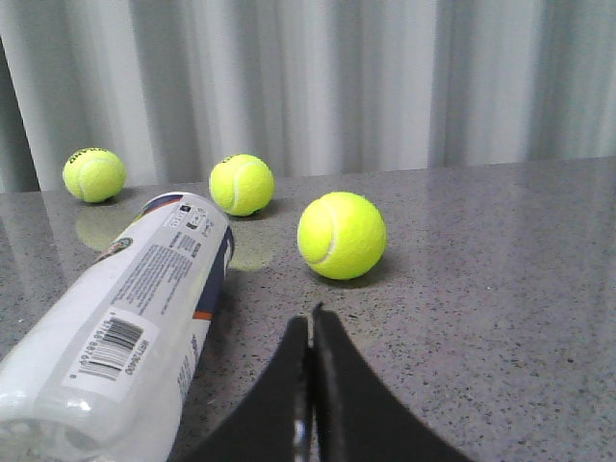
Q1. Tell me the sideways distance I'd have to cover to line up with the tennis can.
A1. That's 78 millimetres to the left.

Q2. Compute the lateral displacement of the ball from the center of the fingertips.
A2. For the ball: 22 millimetres to the right.

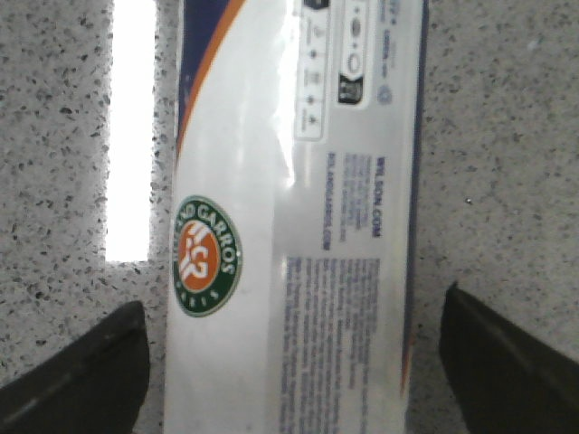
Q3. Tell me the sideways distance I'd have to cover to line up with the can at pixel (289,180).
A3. That's 2 millimetres to the left.

